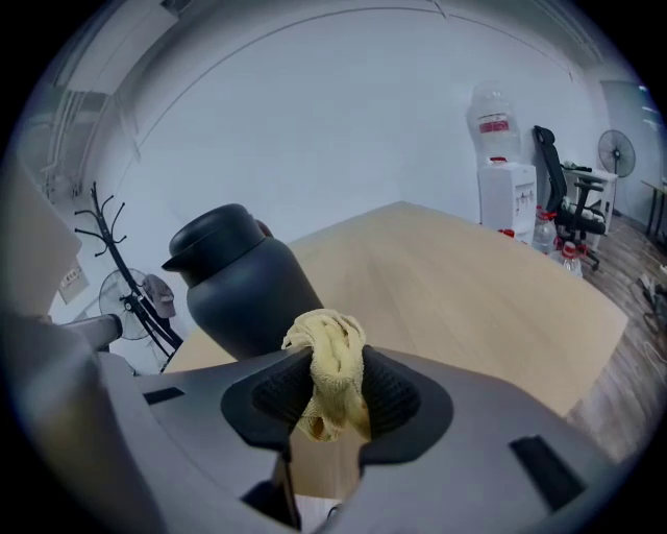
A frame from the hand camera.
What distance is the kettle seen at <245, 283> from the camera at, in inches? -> Estimated at 4.6 inches.
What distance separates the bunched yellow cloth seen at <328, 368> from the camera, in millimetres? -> Looks like 93 millimetres.
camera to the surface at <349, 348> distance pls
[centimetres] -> Approximately 10.0 centimetres.
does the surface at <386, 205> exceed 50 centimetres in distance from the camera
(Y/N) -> Y
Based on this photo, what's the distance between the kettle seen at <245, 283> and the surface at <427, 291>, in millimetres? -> Around 259 millimetres, point to point.
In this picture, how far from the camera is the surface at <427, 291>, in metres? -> It's 0.243 metres away.
